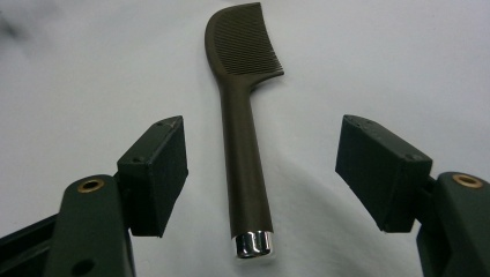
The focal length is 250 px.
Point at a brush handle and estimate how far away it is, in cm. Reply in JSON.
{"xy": [247, 195], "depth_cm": 11.8}
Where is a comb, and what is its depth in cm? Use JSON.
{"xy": [242, 59], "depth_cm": 18.5}
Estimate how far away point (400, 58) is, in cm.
17.0
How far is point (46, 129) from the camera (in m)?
0.191
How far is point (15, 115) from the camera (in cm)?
20.7
